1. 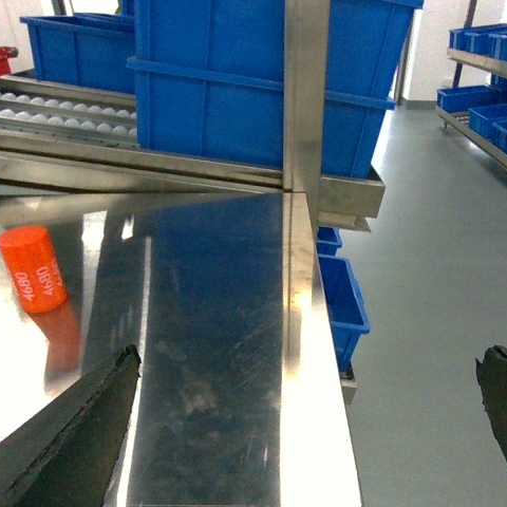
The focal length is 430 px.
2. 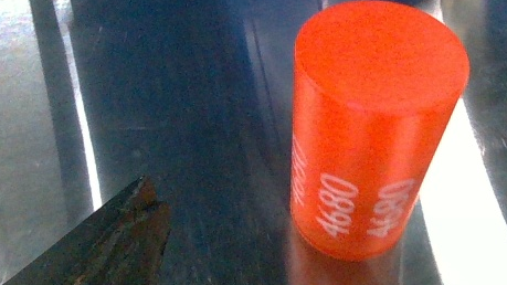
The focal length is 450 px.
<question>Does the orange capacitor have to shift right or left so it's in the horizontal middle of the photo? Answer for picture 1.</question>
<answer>Right</answer>
